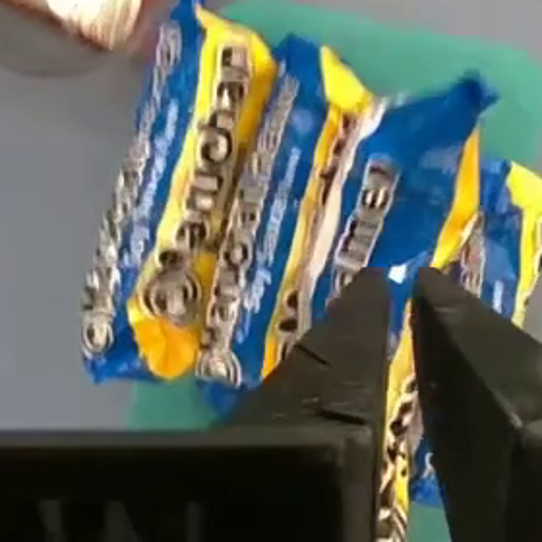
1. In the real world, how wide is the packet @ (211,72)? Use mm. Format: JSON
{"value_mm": 34}
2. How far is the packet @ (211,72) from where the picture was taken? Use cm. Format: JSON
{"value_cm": 19.1}
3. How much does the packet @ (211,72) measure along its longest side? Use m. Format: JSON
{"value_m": 0.111}
